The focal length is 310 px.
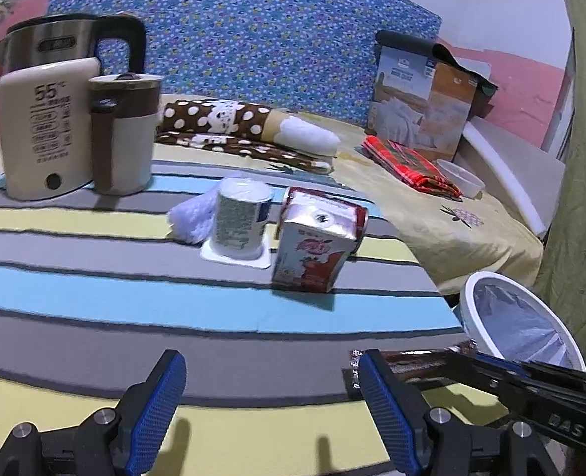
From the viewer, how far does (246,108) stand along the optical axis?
0.722 m

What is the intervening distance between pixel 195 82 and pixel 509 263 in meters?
1.414

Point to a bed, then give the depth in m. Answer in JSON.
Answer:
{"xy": [467, 234], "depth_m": 0.723}

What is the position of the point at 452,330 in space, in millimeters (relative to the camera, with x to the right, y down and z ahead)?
(155, 84, 257)

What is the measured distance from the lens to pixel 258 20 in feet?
3.675

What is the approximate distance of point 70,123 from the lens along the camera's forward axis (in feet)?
0.837

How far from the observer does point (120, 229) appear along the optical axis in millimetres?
260

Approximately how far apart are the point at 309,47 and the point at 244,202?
1.345 m

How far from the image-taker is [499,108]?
3.731ft

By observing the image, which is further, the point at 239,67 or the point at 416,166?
the point at 239,67

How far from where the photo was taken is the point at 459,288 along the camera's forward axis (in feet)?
2.549

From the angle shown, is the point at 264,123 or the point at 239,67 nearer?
the point at 264,123

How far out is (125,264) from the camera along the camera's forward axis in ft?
0.730

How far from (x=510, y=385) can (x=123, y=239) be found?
0.312 metres

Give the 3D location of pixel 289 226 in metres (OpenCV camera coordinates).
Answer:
(-0.002, -0.008, 0.212)

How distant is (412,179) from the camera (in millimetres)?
867

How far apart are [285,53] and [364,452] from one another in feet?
4.845

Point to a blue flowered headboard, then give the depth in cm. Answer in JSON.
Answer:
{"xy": [257, 39], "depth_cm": 117.1}

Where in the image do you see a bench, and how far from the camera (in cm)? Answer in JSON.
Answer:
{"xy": [27, 303], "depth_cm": 15.7}

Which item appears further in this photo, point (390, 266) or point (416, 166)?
point (416, 166)
